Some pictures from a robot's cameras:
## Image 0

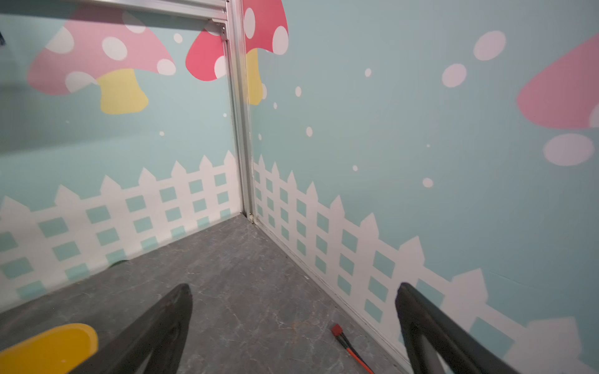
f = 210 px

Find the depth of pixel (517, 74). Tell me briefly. Pixel (517, 74) lies at roughly 161 mm from the camera.
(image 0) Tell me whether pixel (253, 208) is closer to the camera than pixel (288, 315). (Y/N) N
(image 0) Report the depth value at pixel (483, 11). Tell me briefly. The camera is separated from pixel (483, 11) by 166 mm.
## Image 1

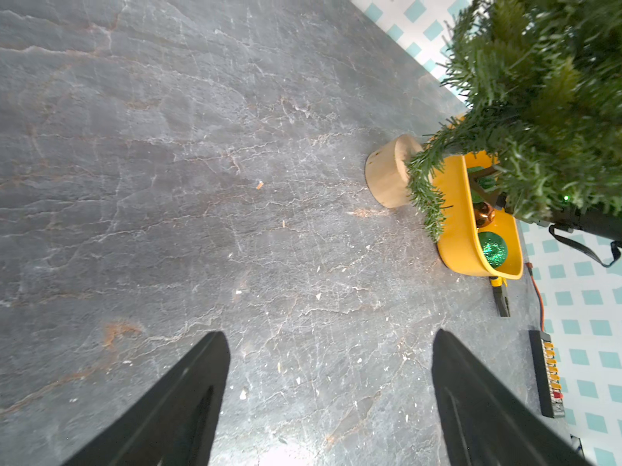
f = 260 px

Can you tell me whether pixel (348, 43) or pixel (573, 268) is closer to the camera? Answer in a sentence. Of pixel (348, 43) and pixel (573, 268), the lower depth value goes to pixel (348, 43).
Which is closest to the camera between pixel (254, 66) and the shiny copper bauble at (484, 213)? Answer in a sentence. Pixel (254, 66) and the shiny copper bauble at (484, 213) differ in depth, and the closer of them is pixel (254, 66).
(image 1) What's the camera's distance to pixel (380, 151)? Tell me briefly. The distance between the lens and pixel (380, 151) is 328 mm.
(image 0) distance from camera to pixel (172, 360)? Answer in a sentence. Seen from the camera, pixel (172, 360) lies at a depth of 71 mm.
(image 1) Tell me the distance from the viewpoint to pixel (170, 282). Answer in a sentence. The distance between the camera and pixel (170, 282) comes out to 187 mm.
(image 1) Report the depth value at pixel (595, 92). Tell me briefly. The range from the camera to pixel (595, 92) is 149 mm.
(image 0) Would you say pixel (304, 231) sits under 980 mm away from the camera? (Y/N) Y
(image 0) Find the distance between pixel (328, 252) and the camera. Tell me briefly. The depth of pixel (328, 252) is 405 mm.
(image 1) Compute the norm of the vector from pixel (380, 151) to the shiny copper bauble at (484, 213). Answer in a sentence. The Euclidean distance from pixel (380, 151) to the shiny copper bauble at (484, 213) measures 236 mm.
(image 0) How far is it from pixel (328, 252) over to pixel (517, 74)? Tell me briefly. Pixel (328, 252) and pixel (517, 74) are 337 mm apart.
